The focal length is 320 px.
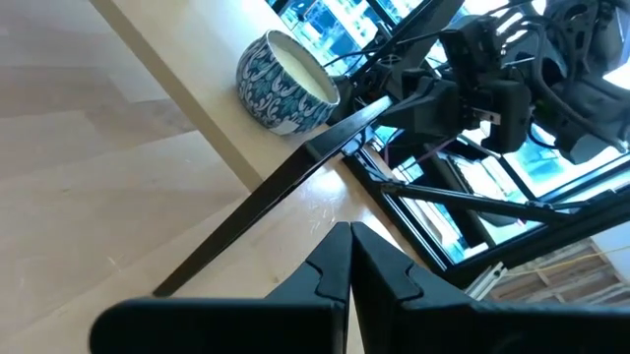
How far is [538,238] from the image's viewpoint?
0.504m

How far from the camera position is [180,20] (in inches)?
7.39

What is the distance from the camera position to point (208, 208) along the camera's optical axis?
31.3cm

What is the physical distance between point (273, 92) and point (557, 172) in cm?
357.2

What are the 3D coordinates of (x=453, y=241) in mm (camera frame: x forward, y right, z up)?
(718, 306, -139)

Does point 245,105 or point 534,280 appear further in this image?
point 534,280

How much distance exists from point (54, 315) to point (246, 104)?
17.0 centimetres

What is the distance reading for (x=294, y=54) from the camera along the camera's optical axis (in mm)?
204

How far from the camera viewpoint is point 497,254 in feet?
1.779

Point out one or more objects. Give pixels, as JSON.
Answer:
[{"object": "blue patterned cup", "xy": [285, 68]}]

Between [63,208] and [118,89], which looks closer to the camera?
[63,208]

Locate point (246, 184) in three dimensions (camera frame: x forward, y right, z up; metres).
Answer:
(0.158, -0.035, -0.002)

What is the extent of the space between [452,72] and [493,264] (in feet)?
1.200

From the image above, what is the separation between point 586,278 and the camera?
2827 mm

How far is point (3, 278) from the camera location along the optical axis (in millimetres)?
181

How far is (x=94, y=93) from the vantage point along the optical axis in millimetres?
296

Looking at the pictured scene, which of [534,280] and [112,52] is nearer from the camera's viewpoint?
[112,52]

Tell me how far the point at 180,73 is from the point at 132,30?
30 mm
